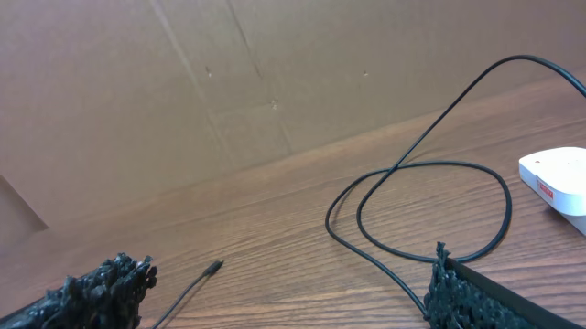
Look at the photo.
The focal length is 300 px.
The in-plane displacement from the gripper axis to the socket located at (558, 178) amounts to 9.3 in right and 1.9 in down.
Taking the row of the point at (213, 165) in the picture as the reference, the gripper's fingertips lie below it.
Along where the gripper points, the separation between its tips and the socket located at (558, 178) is 6.3 in.
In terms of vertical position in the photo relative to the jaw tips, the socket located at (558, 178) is further up.
